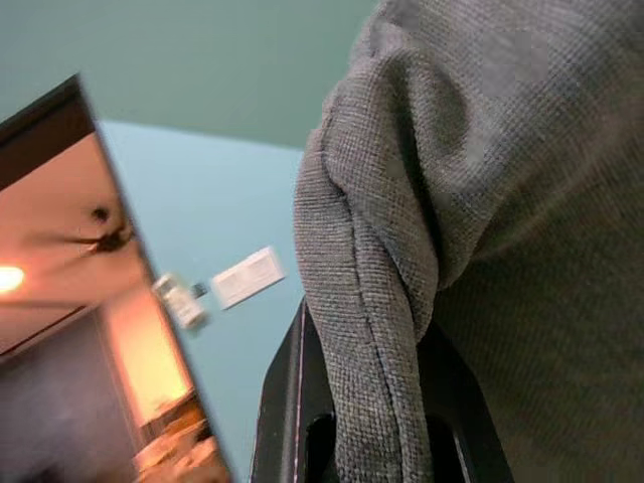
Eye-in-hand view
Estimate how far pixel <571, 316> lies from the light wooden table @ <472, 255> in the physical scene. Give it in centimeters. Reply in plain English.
The camera can't see the light wooden table from here.
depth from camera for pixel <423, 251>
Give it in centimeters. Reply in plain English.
The distance between the lens and pixel <423, 251> is 6.8 cm.
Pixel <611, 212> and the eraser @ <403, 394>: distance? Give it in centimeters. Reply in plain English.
I don't see the eraser anywhere in the frame.
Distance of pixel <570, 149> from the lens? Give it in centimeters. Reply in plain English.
Pixel <570, 149> lies at roughly 6.8 cm from the camera.
